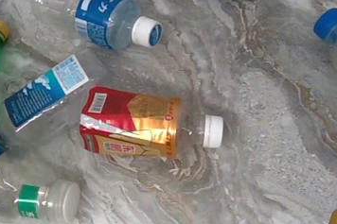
Give me the width of the red-and-gold labelled bottle at (132, 123), please. 5.5 centimetres.
Quick question, how long is the red-and-gold labelled bottle at (132, 123)? 12.9 centimetres.
From this vantage point, how far off is the red-and-gold labelled bottle at (132, 123)? 33.2 centimetres.
